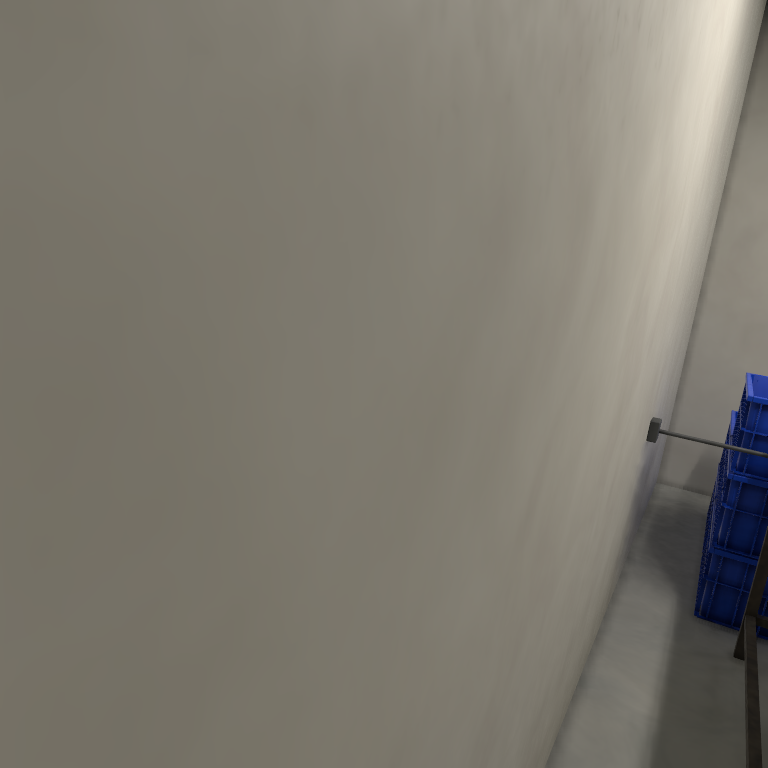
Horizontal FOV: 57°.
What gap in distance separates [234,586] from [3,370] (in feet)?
0.539

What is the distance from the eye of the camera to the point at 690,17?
1.265 m

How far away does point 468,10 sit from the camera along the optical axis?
1.363 feet

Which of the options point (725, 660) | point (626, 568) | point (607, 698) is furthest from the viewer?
point (626, 568)

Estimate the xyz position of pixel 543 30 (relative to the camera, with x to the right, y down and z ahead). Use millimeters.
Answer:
(123, -273, 546)

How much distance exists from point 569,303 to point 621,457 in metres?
1.158

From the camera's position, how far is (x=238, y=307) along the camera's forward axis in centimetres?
28.1

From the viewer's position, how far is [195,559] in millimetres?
292

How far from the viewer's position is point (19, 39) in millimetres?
179

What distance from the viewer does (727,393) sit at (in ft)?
13.282

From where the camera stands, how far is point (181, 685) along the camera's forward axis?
0.991 ft

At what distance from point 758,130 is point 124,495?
4361 millimetres

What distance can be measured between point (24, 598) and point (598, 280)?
91.0 cm

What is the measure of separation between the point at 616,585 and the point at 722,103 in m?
1.860

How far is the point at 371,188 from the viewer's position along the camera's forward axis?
0.357 m

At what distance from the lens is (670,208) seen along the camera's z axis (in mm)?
1654

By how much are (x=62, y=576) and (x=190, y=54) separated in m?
0.175

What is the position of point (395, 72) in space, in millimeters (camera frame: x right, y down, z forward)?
(6, -156, 354)

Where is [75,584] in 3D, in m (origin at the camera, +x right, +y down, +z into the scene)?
(-0.103, 0.067, 0.235)

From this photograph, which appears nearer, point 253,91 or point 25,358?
point 25,358

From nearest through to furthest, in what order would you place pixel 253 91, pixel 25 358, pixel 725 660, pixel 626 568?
1. pixel 25 358
2. pixel 253 91
3. pixel 725 660
4. pixel 626 568

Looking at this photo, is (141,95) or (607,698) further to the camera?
(607,698)

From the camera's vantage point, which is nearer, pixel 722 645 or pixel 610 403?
pixel 610 403
